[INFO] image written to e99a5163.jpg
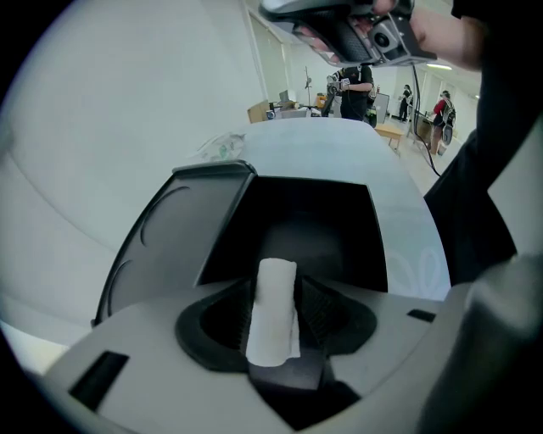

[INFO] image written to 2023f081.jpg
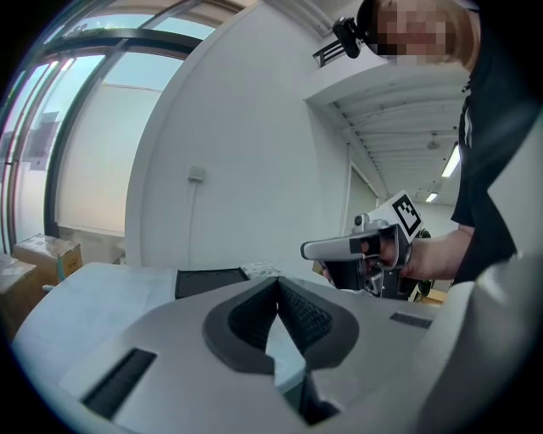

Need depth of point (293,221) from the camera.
approx. 118.6 cm
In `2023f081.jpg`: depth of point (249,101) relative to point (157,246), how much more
approx. 21.1 cm
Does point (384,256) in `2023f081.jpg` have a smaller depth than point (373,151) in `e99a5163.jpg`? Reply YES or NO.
YES
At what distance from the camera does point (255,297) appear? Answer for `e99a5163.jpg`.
approx. 8.9 cm
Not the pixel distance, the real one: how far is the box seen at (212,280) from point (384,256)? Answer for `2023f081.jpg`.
approx. 47.2 cm
